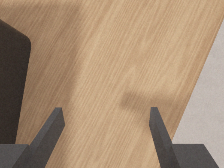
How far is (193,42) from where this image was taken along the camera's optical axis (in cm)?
14.6

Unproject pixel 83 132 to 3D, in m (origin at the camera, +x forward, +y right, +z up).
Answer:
(0.152, -0.029, -0.049)

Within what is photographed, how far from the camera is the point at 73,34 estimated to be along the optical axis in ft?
0.570

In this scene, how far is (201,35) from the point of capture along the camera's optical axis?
0.479 feet

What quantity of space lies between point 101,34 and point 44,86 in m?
0.087

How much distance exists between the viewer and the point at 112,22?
167 millimetres

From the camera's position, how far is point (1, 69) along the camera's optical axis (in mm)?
145

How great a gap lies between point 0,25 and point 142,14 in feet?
0.461

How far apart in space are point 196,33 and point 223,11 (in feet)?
0.114

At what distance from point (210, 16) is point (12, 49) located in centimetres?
20.5

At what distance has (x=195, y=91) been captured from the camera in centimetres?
90.2

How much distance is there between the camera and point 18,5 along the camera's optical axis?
0.644ft

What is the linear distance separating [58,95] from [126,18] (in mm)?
112

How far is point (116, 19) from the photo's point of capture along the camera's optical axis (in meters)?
0.167

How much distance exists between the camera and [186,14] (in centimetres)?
15.3

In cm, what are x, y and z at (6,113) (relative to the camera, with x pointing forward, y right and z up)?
(15.3, -10.5, -3.0)

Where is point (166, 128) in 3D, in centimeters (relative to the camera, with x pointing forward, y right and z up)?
(13.8, 5.2, -4.1)

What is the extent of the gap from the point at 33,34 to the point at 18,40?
0.083ft
